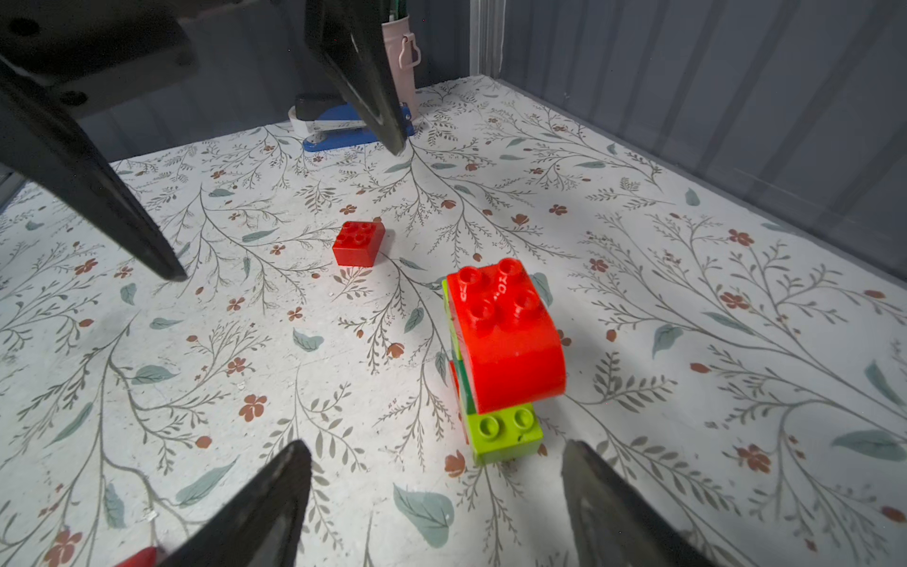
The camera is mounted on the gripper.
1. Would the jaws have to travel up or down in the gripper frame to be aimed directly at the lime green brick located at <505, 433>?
down
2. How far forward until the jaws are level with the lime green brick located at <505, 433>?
1.4 inches
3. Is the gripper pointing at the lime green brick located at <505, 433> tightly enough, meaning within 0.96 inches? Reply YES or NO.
NO
